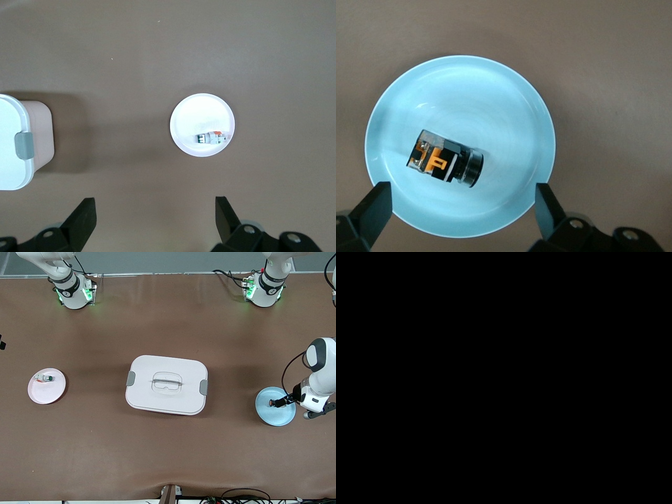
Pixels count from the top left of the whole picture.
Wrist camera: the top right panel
sideways and up-down gripper shift to the orange switch at (444, 163): Left by 0.02 metres, up by 0.00 metres.
the orange switch at (444, 163) distance along gripper axis: 0.06 metres.
